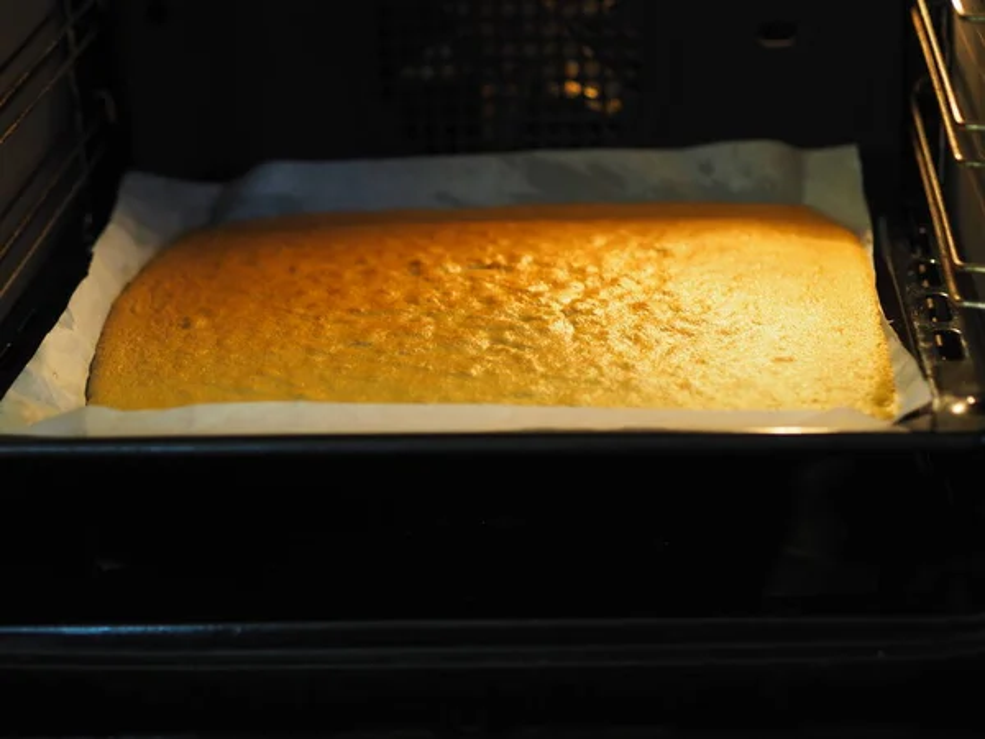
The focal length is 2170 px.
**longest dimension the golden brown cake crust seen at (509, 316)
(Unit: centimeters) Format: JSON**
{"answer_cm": 37.0}

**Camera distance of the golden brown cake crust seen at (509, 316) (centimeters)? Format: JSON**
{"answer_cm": 104.1}

